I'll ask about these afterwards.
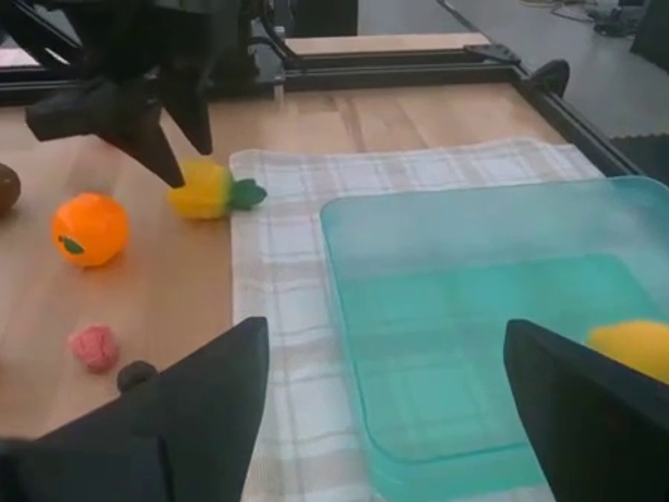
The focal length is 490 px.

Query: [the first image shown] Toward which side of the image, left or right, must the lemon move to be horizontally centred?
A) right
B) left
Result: B) left
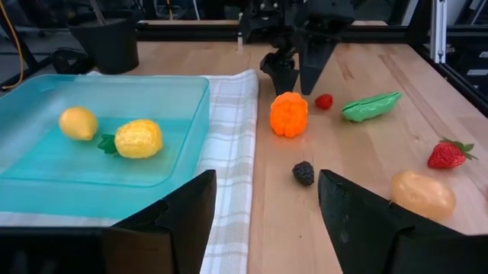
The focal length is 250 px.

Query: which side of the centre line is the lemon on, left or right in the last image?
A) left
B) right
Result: A) left
